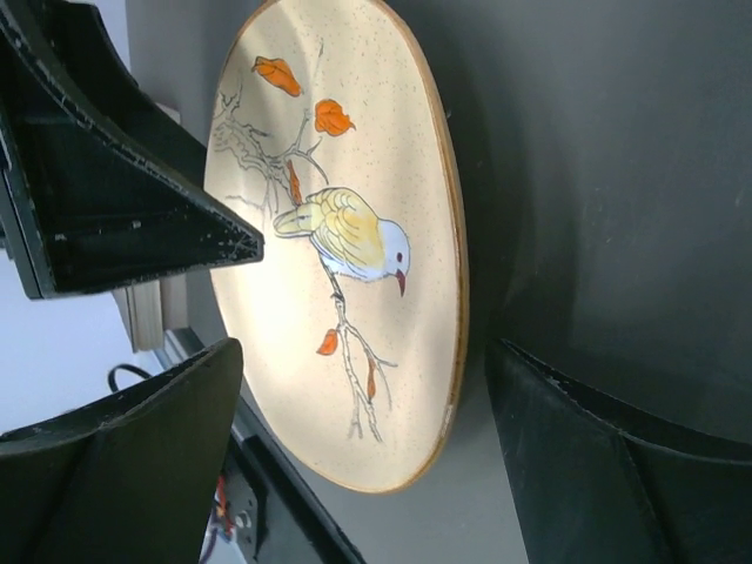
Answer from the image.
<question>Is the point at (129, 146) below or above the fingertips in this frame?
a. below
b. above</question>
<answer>b. above</answer>
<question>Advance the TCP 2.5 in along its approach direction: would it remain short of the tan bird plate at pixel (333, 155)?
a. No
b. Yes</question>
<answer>b. Yes</answer>
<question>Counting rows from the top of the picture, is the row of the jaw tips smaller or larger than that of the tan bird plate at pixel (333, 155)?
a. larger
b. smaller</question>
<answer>a. larger</answer>
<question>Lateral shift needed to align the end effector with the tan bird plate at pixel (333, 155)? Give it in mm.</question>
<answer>Left by 14 mm.</answer>
